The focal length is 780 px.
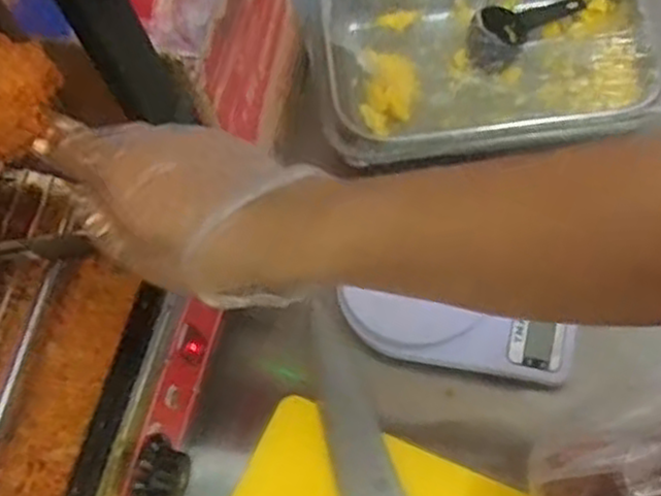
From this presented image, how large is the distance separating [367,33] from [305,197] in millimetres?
441

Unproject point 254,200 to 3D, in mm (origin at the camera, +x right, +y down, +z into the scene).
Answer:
(-35, -22, 387)

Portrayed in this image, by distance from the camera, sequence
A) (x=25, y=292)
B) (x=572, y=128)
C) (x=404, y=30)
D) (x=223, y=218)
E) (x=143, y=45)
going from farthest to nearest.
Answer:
(x=404, y=30) → (x=572, y=128) → (x=25, y=292) → (x=143, y=45) → (x=223, y=218)

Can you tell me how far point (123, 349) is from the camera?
53.5cm

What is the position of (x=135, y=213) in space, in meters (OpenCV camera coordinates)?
(-0.095, -0.016, 0.409)

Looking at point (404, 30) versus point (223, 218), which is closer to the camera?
point (223, 218)

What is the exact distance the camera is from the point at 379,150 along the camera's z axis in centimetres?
66.4

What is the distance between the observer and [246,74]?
59.1cm

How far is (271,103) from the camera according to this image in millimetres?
658

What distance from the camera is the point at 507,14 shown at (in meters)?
0.746

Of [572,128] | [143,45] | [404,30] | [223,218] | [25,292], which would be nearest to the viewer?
[223,218]

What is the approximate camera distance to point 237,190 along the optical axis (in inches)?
15.77

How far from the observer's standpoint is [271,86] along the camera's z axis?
648mm

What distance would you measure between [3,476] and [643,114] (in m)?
0.553

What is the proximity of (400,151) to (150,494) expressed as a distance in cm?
33.1

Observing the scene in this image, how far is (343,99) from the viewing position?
72.0 centimetres

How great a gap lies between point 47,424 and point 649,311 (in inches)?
14.76

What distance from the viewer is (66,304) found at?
1.808 feet

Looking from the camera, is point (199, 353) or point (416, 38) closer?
point (199, 353)

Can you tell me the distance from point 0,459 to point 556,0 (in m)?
0.621

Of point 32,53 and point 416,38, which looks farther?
point 416,38

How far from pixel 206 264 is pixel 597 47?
17.33 inches

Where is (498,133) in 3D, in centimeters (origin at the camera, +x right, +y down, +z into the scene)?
(14.1, -9.5, 64.6)
